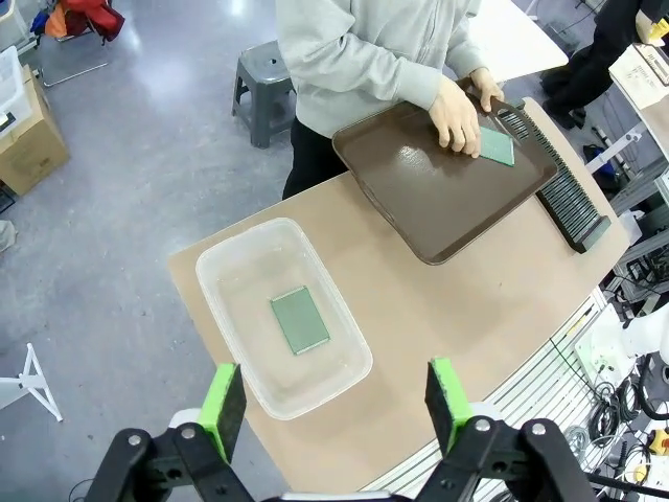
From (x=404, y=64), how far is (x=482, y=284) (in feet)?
1.663

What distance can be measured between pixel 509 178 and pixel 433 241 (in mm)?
229

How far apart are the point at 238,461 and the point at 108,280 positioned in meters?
0.984

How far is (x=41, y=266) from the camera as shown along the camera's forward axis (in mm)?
1442

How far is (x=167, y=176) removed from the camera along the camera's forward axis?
1.698 m

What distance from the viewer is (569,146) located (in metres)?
1.023

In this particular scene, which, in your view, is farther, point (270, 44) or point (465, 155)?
point (270, 44)

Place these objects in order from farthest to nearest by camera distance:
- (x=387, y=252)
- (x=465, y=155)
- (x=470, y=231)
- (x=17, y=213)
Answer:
(x=17, y=213) → (x=387, y=252) → (x=465, y=155) → (x=470, y=231)

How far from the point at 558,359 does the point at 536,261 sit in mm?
327

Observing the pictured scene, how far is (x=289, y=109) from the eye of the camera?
5.769 feet

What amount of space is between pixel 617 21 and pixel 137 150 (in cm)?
278.9

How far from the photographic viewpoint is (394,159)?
26.69 inches

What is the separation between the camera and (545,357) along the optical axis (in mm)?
929

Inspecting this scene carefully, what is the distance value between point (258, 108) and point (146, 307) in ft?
3.279

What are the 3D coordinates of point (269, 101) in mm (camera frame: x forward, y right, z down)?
(1516, -290, -655)

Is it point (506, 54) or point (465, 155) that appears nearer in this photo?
point (465, 155)

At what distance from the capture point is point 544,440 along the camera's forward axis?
0.295 feet

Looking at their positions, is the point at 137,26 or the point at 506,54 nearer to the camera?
the point at 506,54

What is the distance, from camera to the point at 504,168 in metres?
0.693

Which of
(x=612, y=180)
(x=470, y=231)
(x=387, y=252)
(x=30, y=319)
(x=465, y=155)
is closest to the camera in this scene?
(x=470, y=231)

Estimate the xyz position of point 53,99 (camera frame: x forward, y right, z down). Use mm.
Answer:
(1733, -1765, -964)

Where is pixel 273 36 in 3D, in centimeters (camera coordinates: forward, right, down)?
(211.9, -40.5, -140.0)

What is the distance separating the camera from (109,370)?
1.375 meters
